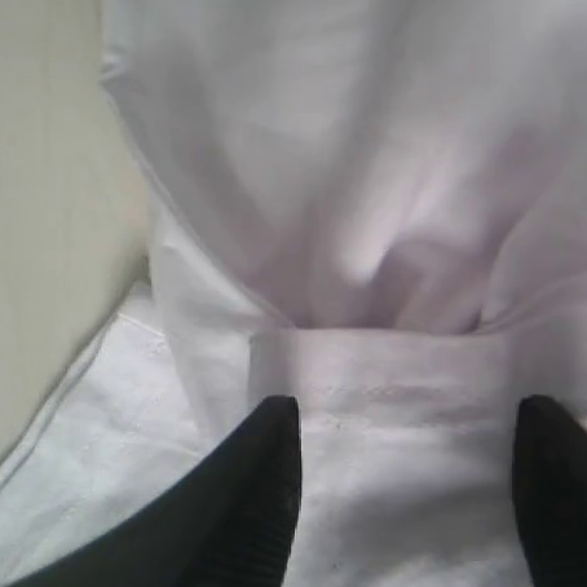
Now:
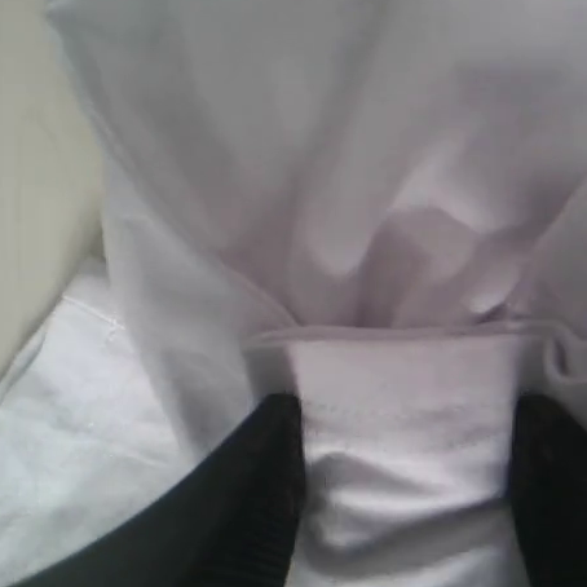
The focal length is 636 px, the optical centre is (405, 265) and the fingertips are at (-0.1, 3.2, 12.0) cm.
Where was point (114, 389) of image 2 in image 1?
[159, 393]
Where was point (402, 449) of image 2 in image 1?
[398, 435]
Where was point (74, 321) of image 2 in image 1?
[127, 335]
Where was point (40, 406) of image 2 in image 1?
[94, 409]
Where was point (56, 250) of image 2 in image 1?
[106, 275]
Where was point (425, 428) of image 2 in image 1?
[418, 418]
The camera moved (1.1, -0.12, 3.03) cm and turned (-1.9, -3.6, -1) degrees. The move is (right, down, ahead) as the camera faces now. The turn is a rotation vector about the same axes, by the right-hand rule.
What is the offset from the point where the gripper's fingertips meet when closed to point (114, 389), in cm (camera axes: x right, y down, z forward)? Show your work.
Match in image 1: (159, 393)
Lens distortion: small
Corrected for the turn = (159, 393) rotated by (1.9, 3.6, 1) degrees = (203, 365)
Shift in x = 203 - 114 = 89 px
Pixels from centre = 203 - 405 = -202 px
Depth = (focal length · move right - pixels from centre · move ahead) / shift = (636 · 1.1 - (-202) · 3.03) / 89 = (699.6 - (-612.06)) / 89 = 1311.66 / 89 = 14.7 cm
Right of the camera = (x - centre x) · depth / focal length = (114 - 405) · 14.7 / 636 = -6.7 cm
Down from the camera = (y - centre y) · depth / focal length = (389 - 265) · 14.7 / 636 = 2.9 cm
Offset = (right, down, depth) - fingertips = (-6.7, 2.9, 14.7) - (-0.1, 3.2, 12.0) = (-6.6, -0.3, 2.7) cm
Between the fingers? no
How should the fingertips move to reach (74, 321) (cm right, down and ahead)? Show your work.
Match in image 1: (127, 335)
Lens distortion: small
Corrected for the turn = (127, 335) rotated by (1.9, 3.6, 1) degrees = (173, 308)
Shift in x = 173 - 74 = 99 px
Pixels from centre = 173 - 405 = -232 px
Depth = (focal length · move right - pixels from centre · move ahead) / shift = (636 · 1.1 - (-232) · 3.03) / 99 = (699.6 - (-702.96)) / 99 = 1402.56 / 99 = 14.2 cm
Right of the camera = (x - centre x) · depth / focal length = (74 - 405) · 14.2 / 636 = -7.4 cm
Down from the camera = (y - centre y) · depth / focal length = (321 - 265) · 14.2 / 636 = 1.3 cm
Offset = (right, down, depth) - fingertips = (-7.4, 1.3, 14.2) - (-0.1, 3.2, 12.0) = (-7.3, -1.9, 2.2) cm
Between the fingers? no
